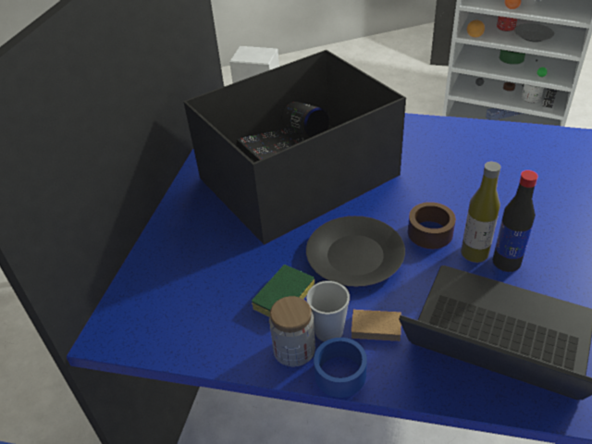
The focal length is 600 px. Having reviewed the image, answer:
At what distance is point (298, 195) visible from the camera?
1288 millimetres

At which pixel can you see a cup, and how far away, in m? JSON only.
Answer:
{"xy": [328, 302], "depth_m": 1.119}

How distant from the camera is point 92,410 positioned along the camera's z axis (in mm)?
1243

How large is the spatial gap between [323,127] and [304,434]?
89.0 cm

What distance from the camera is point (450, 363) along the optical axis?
3.474 feet

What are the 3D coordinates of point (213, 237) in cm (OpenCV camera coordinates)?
(-18.3, 3.4, 134.0)

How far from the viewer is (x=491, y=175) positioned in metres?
1.097

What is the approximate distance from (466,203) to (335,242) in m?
0.336

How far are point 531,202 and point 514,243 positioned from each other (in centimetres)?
9.6

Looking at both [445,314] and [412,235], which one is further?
[412,235]

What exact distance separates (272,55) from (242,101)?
1153 mm

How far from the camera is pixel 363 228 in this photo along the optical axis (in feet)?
4.318

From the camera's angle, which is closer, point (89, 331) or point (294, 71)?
point (89, 331)

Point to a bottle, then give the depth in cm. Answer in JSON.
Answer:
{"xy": [516, 226], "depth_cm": 112.5}

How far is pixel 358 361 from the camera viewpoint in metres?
1.061

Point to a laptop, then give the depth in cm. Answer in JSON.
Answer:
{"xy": [508, 328], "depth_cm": 108.9}

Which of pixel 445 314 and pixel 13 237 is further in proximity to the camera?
pixel 445 314

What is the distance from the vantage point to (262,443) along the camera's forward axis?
1711 mm

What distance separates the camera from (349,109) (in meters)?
1.528

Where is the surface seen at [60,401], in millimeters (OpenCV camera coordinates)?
(-714, 547, 1858)
